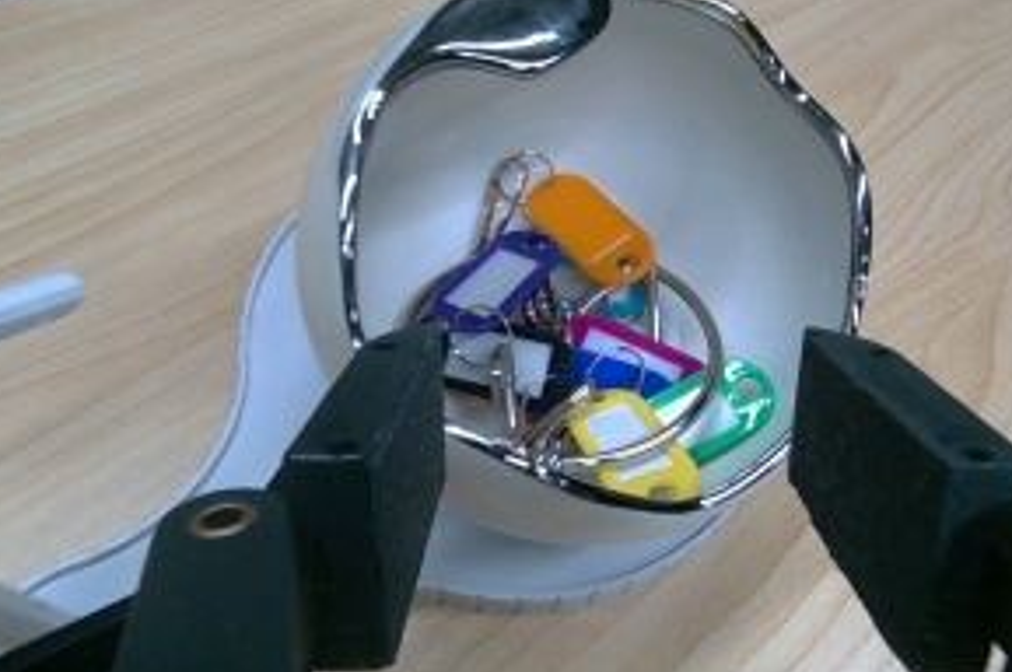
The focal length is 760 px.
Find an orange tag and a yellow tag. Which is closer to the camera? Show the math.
Orange tag: at (604, 243), depth: about 22.1 cm
Yellow tag: at (611, 421), depth: about 17.7 cm
Comparison: 17.7 < 22.1
Closer: yellow tag
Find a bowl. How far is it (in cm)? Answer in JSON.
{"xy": [667, 110], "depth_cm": 21.7}
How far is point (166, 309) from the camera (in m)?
0.242
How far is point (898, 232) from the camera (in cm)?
29.4
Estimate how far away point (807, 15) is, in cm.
35.4
